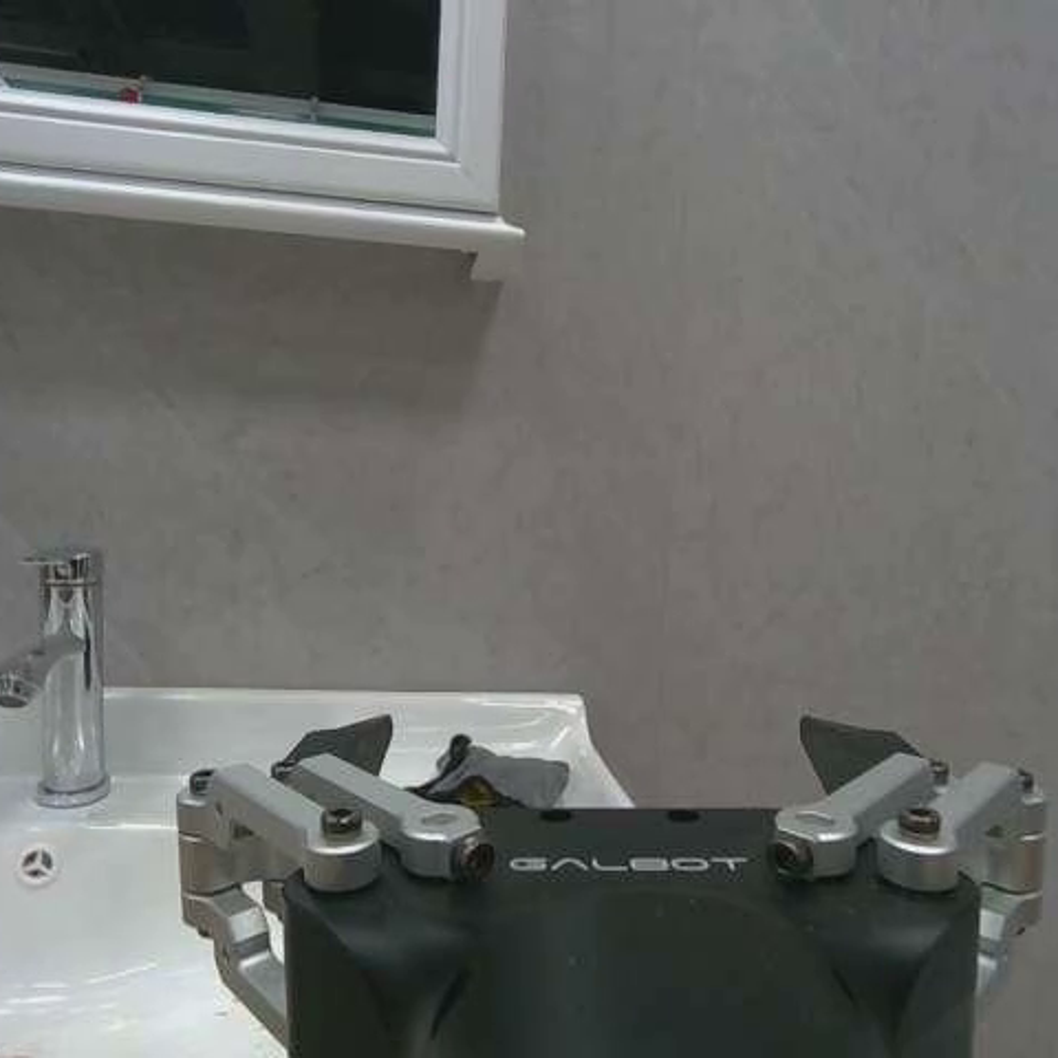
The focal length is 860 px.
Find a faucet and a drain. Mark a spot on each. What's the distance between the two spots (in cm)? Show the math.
Faucet: at (78, 761), depth ≈ 62.9 cm
Drain: at (40, 860), depth ≈ 58.4 cm
Difference in the image plane ≈ 5.7 cm
Depth difference = 62.9 − 58.4 = 4.5 cm
Straight-line distance = √(difference in the image plane² + depth difference²) = √(5.7² + 4.5²) = 7.3 cm
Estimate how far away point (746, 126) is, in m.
0.771
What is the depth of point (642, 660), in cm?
79.1
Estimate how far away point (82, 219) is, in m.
0.680
